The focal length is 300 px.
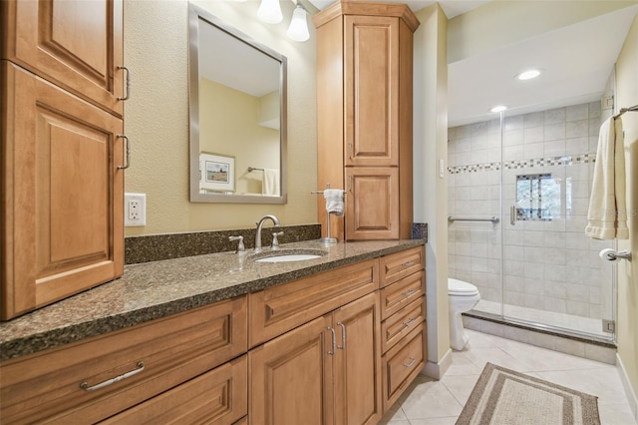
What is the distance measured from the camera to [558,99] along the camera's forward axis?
8.70 ft

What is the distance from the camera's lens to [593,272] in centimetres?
269

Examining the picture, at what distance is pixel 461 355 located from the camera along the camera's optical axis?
227cm

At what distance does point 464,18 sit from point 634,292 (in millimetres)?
1961

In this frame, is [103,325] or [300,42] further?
[300,42]

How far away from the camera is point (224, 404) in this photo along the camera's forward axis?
2.55 ft

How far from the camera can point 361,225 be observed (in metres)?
1.93

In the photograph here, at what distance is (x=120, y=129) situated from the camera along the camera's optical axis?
0.92 metres

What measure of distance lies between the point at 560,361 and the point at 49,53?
10.2 feet

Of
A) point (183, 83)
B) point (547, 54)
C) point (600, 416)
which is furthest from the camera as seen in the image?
point (547, 54)

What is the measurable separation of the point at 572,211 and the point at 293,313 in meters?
3.07

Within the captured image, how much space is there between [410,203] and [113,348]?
180 cm

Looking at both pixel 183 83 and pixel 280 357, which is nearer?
pixel 280 357

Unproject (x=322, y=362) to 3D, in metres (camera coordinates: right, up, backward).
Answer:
(0.01, -0.56, -1.11)

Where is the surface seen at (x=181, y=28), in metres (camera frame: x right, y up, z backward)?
(-0.61, 0.82, -1.33)

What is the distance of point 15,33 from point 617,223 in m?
2.48

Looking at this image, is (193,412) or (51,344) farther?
(193,412)

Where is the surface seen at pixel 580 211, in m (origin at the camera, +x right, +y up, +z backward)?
(2.42, 0.01, -2.76)

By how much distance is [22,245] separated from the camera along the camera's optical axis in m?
0.58

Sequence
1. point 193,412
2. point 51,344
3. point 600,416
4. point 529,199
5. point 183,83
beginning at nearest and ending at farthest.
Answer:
point 51,344 < point 193,412 < point 183,83 < point 600,416 < point 529,199

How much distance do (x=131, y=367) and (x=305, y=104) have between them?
5.58ft

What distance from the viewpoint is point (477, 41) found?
1.97 m

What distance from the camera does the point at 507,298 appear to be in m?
3.15
